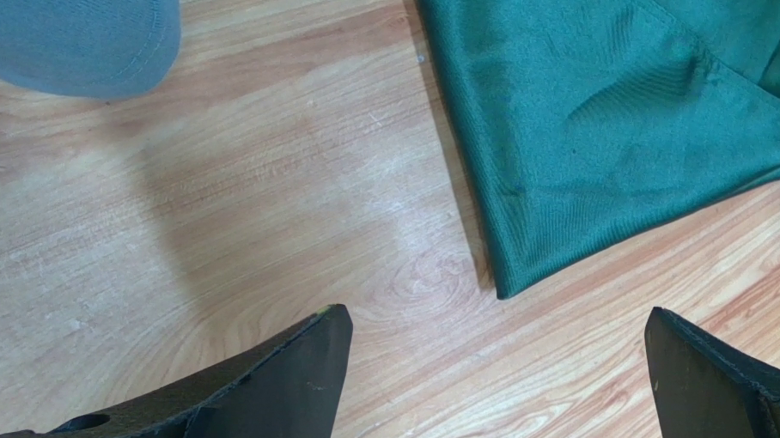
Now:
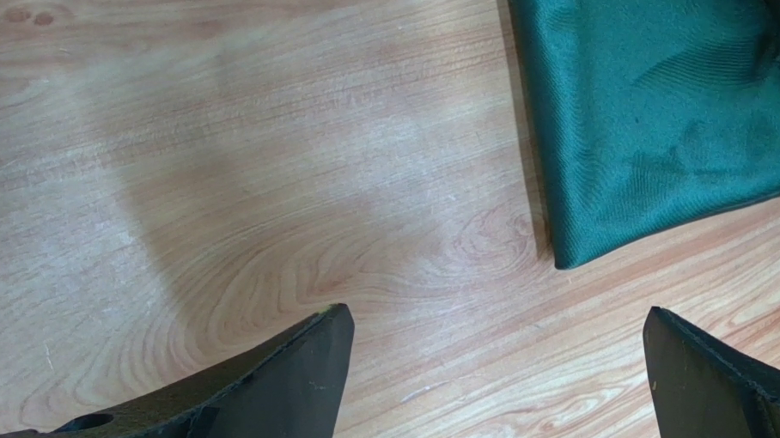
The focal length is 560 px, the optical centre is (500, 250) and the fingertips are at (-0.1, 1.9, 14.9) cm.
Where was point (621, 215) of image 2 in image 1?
[562, 240]
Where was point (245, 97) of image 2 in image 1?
[171, 184]
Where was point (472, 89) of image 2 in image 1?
[388, 148]
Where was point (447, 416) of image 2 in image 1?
out of view
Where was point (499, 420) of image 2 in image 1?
out of view
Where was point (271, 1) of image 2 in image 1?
[187, 95]
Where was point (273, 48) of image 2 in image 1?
[194, 137]
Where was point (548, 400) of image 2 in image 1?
[497, 422]
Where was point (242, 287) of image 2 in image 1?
[189, 354]
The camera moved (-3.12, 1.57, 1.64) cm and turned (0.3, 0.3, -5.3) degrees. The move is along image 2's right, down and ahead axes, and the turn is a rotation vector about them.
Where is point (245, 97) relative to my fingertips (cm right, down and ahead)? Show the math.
In image 1: (171, 184)
Lens distortion: small
Without the rotation = (171, 184) rotated by (-0.3, -0.3, 5.3) degrees = (175, 156)
Parallax in x = 175 - 245 = -70 px
Pixels from centre = 175 - 500 = -325 px
Depth = (focal length * move right - pixels from centre * move ahead) / parallax = (560 * (-3.12) - (-325) * 1.64) / (-70) = (-1747.2 - (-533)) / (-70) = -1214.2 / (-70) = 17.3 cm
Right of the camera = (x - centre x) * depth / focal length = (245 - 500) * 17.3 / 560 = -7.9 cm
Down from the camera = (y - centre y) * depth / focal length = (97 - 250) * 17.3 / 560 = -4.7 cm
Offset = (right, down, depth) - fingertips = (-7.9, -4.7, 17.3) - (-0.1, 1.9, 14.9) = (-7.8, -6.6, 2.4) cm
Between the fingers? no
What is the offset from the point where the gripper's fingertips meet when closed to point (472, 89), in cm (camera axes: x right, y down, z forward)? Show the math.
In image 1: (388, 148)
Lens distortion: small
Without the rotation = (388, 148) rotated by (-0.3, -0.3, 5.3) degrees = (395, 141)
Parallax in x = 395 - 472 = -77 px
Pixels from centre = 395 - 500 = -105 px
Depth = (focal length * move right - pixels from centre * move ahead) / parallax = (560 * (-3.12) - (-105) * 1.64) / (-77) = (-1747.2 - (-172.2)) / (-77) = -1575 / (-77) = 20.5 cm
Right of the camera = (x - centre x) * depth / focal length = (472 - 500) * 20.5 / 560 = -1.0 cm
Down from the camera = (y - centre y) * depth / focal length = (89 - 250) * 20.5 / 560 = -5.9 cm
Offset = (right, down, depth) - fingertips = (-1.0, -5.9, 20.5) - (-0.1, 1.9, 14.9) = (-0.9, -7.8, 5.6) cm
Between the fingers? no
